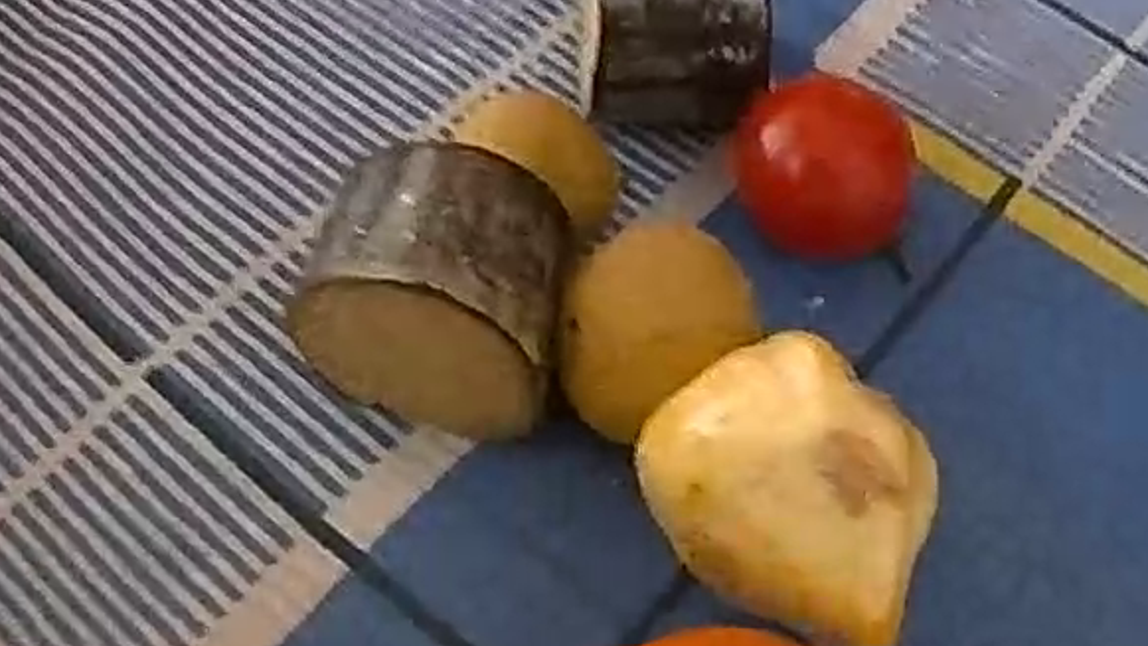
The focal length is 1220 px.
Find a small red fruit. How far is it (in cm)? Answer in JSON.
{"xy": [819, 143], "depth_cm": 16.5}
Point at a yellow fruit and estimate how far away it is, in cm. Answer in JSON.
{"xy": [655, 303], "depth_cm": 14.6}
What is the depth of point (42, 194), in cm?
16.9
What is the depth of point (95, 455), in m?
0.152
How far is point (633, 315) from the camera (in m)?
0.146
